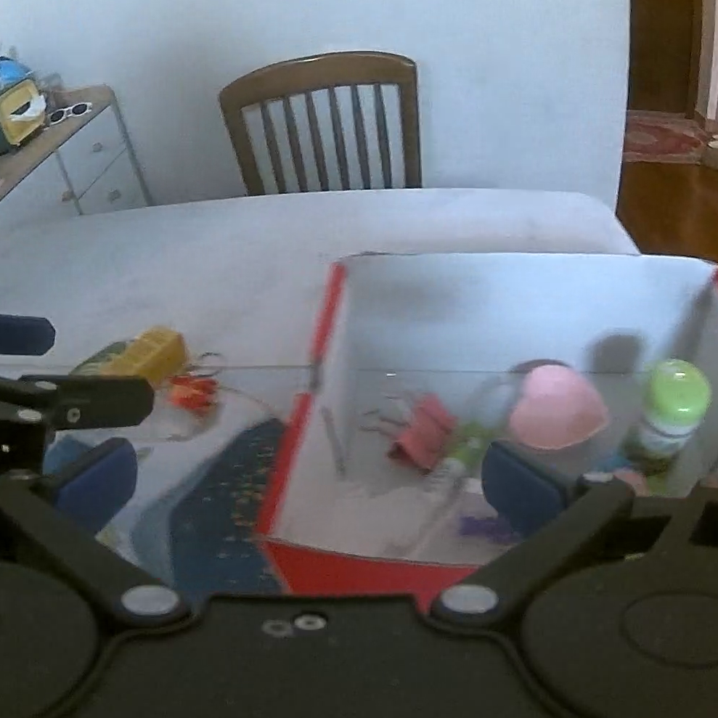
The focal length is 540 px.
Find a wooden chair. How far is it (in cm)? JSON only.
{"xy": [324, 121], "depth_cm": 125.1}
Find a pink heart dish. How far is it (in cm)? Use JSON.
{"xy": [557, 415], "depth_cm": 34.1}
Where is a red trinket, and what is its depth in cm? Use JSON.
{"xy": [194, 390], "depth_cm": 43.5}
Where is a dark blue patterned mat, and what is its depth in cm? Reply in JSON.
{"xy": [223, 506], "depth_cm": 36.3}
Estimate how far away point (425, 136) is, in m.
1.25
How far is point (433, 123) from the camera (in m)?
1.23
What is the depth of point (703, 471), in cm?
29.7
